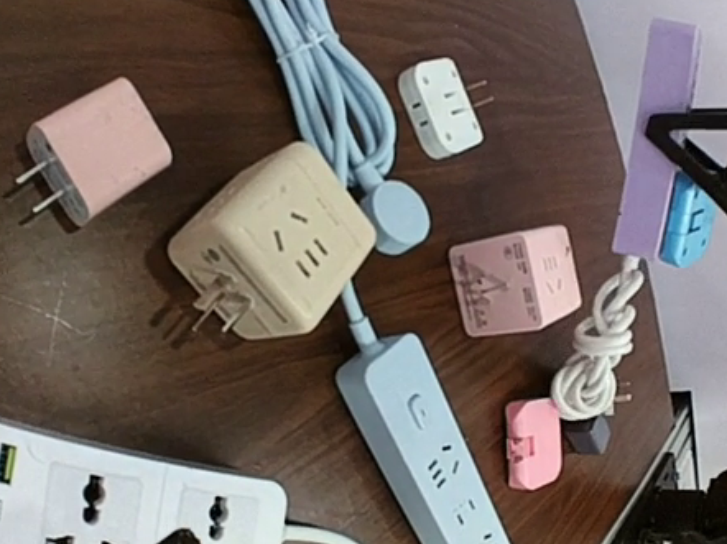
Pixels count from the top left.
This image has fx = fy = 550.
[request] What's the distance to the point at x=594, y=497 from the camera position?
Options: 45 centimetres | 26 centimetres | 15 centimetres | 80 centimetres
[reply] 45 centimetres
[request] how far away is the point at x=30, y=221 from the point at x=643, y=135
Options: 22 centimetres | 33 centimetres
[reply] 33 centimetres
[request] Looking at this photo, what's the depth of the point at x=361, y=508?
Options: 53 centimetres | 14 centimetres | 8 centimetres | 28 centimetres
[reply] 28 centimetres
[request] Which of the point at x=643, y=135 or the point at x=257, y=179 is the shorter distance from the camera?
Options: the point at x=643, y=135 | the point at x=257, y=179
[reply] the point at x=257, y=179
